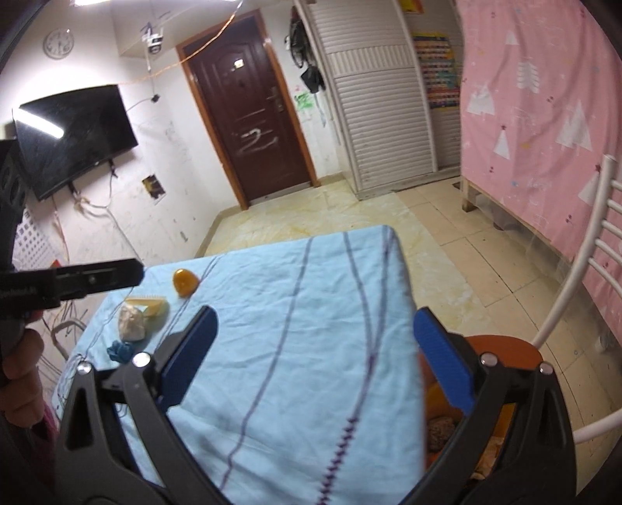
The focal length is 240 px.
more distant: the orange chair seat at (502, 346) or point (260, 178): point (260, 178)
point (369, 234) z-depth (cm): 30
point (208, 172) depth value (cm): 233
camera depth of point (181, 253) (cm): 173
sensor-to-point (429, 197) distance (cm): 173
